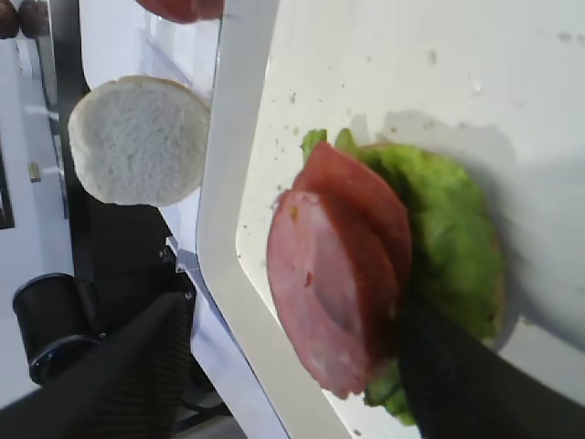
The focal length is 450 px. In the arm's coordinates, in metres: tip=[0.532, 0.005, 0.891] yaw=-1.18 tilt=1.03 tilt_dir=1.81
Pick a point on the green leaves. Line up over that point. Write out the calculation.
Green leaves: pixel (447, 238)
Going straight down, the gripper lands at: (340, 315)
Error right in the image ≈ 0.014 m
Error up in the image ≈ 0.023 m
Image right, in the arm's axes = (cos(yaw), sin(yaw)) = (cos(-1.18), sin(-1.18)) = (0.381, -0.925)
Image up, in the arm's axes = (-sin(yaw), cos(yaw)) = (0.925, 0.381)
Move = error right × image right + error up × image up = 0.014 × (0.381, -0.925) + 0.023 × (0.925, 0.381) = (0.027, -0.004) m
New position = tip + move = (0.532, 0.005) + (0.027, -0.004) = (0.559, 0.001) m
Length of the move = √(0.027² + (-0.004)²) = 0.027 m
Lined up already (within 0.02 m)? 0.027 ≥ 0.02, so no
